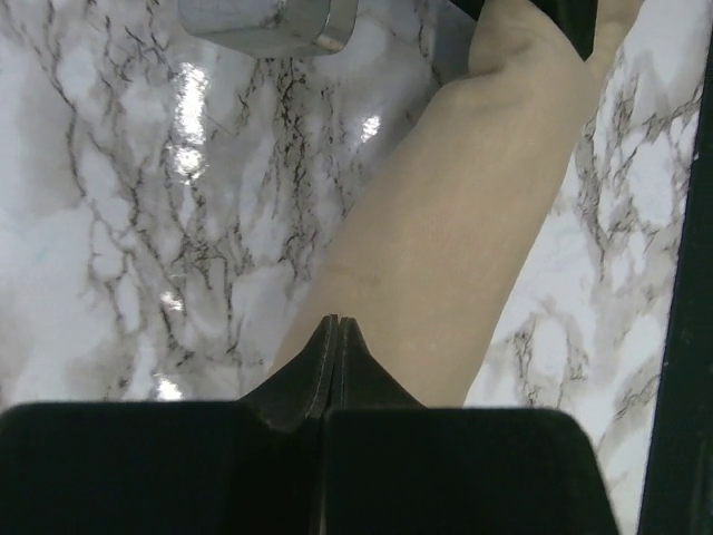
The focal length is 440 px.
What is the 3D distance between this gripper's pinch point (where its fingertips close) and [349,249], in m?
0.03

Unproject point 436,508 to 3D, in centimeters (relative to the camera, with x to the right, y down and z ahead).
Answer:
(0.5, 1.6, 2.9)

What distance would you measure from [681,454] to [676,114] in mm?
226

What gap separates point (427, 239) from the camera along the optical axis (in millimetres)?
147

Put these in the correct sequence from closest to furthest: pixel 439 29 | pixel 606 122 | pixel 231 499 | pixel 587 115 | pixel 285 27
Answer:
pixel 231 499, pixel 285 27, pixel 587 115, pixel 439 29, pixel 606 122

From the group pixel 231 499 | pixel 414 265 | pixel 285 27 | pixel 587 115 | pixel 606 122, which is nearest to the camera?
pixel 231 499

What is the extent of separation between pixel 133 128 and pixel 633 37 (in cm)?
28.2

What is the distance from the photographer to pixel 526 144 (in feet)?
0.52

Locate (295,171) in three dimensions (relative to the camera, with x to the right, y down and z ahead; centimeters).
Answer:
(-3.0, -4.8, 20.4)

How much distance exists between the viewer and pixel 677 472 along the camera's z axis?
0.30 m

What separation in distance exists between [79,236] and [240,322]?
0.07 metres

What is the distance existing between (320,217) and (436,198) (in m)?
0.08

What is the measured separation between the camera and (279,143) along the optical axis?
201 mm

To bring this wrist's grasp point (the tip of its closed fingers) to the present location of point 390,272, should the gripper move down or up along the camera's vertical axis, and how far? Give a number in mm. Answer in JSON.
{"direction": "up", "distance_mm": 19}

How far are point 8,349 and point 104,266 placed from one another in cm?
4.9

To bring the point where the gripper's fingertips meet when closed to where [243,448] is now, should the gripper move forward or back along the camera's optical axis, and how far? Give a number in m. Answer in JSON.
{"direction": "back", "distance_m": 0.110}

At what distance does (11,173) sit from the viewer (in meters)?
0.17

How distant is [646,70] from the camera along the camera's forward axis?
0.26 meters

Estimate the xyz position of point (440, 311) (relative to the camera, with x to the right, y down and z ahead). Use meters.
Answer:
(0.029, 0.014, 0.155)

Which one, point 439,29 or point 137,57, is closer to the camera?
point 137,57

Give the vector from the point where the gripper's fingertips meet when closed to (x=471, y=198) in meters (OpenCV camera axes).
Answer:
(0.045, -0.044, 0.002)

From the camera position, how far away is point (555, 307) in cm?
25.5

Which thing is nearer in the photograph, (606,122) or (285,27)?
(285,27)

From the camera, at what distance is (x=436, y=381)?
16.4cm

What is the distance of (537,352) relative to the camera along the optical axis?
25.3cm

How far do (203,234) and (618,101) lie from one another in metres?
0.25
